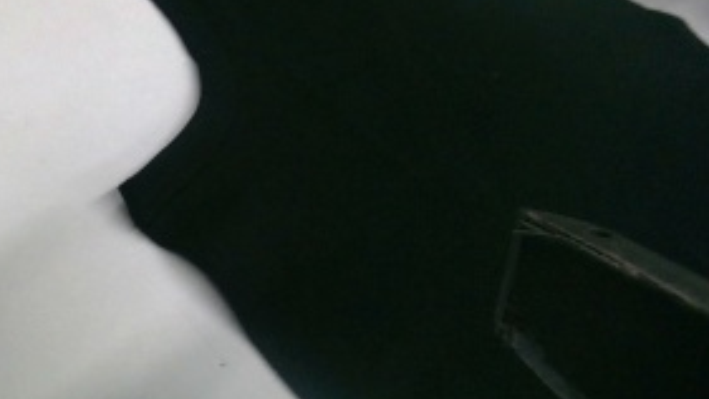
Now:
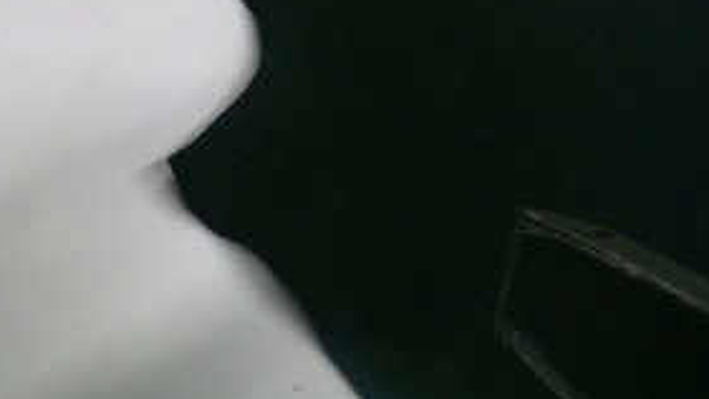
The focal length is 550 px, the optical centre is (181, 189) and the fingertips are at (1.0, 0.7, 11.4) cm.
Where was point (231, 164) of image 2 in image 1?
[171, 189]
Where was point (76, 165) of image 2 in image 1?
[45, 196]
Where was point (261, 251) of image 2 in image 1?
[194, 258]
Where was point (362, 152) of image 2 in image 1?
[283, 175]
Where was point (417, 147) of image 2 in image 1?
[332, 169]
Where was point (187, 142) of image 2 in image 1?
[134, 173]
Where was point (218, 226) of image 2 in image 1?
[160, 239]
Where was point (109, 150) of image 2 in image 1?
[72, 182]
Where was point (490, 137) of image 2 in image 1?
[397, 158]
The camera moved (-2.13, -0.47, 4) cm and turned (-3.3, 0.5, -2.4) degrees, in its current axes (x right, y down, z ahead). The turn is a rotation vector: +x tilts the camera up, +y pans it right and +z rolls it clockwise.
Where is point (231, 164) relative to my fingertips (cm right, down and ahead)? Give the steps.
In image 1: (171, 189)
Lens distortion: small
Corrected for the turn = (171, 189) rotated by (3.3, -0.5, 2.4) degrees = (167, 157)
Disparity in x = 167 - 231 = -64 px
Pixels from centre = 167 - 181 = -14 px
Depth = (focal length · move right - pixels from centre · move ahead) / disparity = (550 · (-2.13) - (-14) · 4) / (-64) = (-1171.5 - (-56)) / (-64) = -1115.5 / (-64) = 17.4 cm
Right of the camera = (x - centre x) · depth / focal length = (231 - 181) · 17.4 / 550 = 1.6 cm
Down from the camera = (y - centre y) · depth / focal length = (164 - 189) · 17.4 / 550 = -0.8 cm
From the fingertips = (right, down, depth) - fingertips = (1.6, -0.8, 17.4) - (1.0, 0.7, 11.4) = (0.6, -1.5, 6.0) cm
If I closed now, would that point be between the fingertips? no
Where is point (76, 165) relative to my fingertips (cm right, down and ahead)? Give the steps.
In image 1: (45, 196)
Lens distortion: small
Corrected for the turn = (45, 196) rotated by (3.3, -0.5, 2.4) degrees = (40, 158)
Disparity in x = 40 - 76 = -36 px
Pixels from centre = 40 - 181 = -141 px
Depth = (focal length · move right - pixels from centre · move ahead) / disparity = (550 · (-2.13) - (-141) · 4) / (-36) = (-1171.5 - (-564)) / (-36) = -607.5 / (-36) = 16.9 cm
Right of the camera = (x - centre x) · depth / focal length = (76 - 181) · 16.9 / 550 = -3.2 cm
Down from the camera = (y - centre y) · depth / focal length = (165 - 189) · 16.9 / 550 = -0.7 cm
From the fingertips = (right, down, depth) - fingertips = (-3.2, -0.7, 16.9) - (1.0, 0.7, 11.4) = (-4.2, -1.4, 5.5) cm
If I closed now, would that point be between the fingertips? no
